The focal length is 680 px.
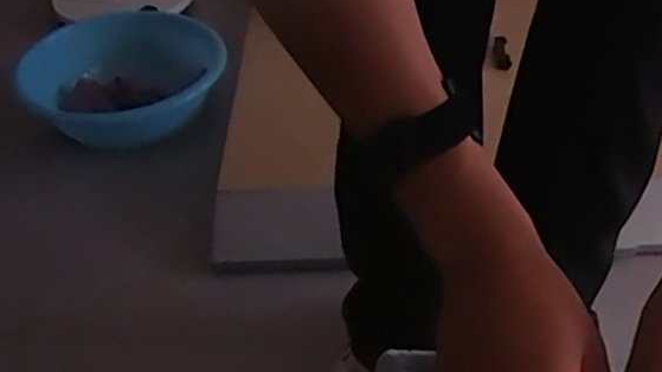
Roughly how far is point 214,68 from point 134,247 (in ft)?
1.054

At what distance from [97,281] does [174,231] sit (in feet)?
0.438

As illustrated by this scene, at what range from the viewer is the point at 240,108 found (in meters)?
1.072

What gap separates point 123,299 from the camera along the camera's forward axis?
106.4 cm

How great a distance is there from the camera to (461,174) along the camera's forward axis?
12.96 inches

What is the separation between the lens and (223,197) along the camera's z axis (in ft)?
3.320

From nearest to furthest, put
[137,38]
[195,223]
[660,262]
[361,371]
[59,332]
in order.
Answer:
[361,371] < [660,262] < [59,332] < [195,223] < [137,38]

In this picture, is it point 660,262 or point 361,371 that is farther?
point 660,262

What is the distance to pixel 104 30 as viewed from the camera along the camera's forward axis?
1229 mm

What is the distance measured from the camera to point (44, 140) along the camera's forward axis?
113.0 centimetres

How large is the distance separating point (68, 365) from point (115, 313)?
0.094 meters

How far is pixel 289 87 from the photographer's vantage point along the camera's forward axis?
1.045 m

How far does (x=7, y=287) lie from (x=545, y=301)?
2.770ft

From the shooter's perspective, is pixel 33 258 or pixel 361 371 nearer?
pixel 361 371

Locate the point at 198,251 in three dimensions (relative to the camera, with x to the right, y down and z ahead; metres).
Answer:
(-0.211, 0.106, 1.119)

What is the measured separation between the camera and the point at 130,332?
1076 mm

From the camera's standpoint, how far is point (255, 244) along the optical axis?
3.449 feet

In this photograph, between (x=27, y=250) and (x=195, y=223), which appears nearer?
(x=27, y=250)

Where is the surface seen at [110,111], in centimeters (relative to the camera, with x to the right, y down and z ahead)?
(-35.1, -11.9, 112.8)

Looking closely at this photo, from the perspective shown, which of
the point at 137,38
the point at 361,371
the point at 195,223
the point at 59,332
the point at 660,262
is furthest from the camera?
the point at 137,38

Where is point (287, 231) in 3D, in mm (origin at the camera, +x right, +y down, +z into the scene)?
(-67, 72, 1083)

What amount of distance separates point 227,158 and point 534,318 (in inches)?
29.48

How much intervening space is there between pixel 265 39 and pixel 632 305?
2.254 feet
